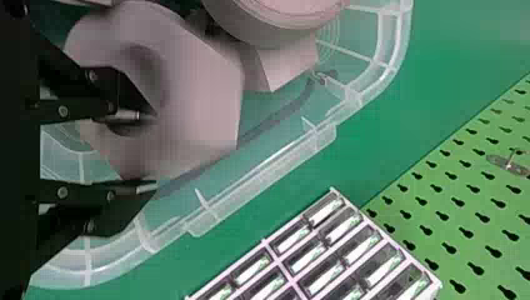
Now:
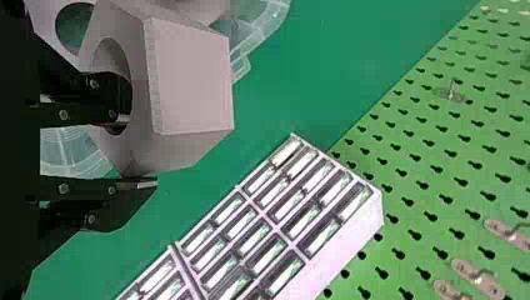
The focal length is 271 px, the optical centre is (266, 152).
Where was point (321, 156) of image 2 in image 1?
[366, 222]
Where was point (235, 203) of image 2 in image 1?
[261, 262]
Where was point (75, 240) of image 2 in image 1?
[74, 294]
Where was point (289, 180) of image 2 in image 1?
[327, 245]
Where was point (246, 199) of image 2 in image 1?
[274, 259]
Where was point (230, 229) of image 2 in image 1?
[252, 294]
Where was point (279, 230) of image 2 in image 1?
out of view
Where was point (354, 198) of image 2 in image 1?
[409, 285]
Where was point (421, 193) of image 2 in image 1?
[475, 279]
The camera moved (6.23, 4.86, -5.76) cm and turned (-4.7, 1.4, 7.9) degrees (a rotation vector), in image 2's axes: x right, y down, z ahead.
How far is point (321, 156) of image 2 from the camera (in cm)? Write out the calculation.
Match in image 1: (366, 222)
Lens distortion: small
Without the rotation = (366, 222) rotated by (4.7, -1.4, -7.9) degrees = (364, 185)
Parallax in x = 364 − 321 = 43 px
Pixels from centre = 364 − 266 = 98 px
Depth = (focal length × move right − pixels from centre × move ahead) ÷ parallax = (271 × 6.23 − 98 × (-5.76)) ÷ 43 = (1688.33 − (-564.48)) ÷ 43 = 2252.81 ÷ 43 = 52.4 cm
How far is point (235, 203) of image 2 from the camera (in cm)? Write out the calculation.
Match in image 1: (261, 262)
Lens distortion: small
Without the rotation = (261, 262) rotated by (4.7, -1.4, -7.9) degrees = (268, 237)
Parallax in y = 237 − 203 = 34 px
Pixels from centre = 237 − 152 = 85 px
Depth = (focal length × move down − pixels from centre × move ahead) ÷ parallax = (271 × 4.86 − 85 × (-5.76)) ÷ 34 = (1317.06 − (-489.6)) ÷ 34 = 1806.66 ÷ 34 = 53.1 cm
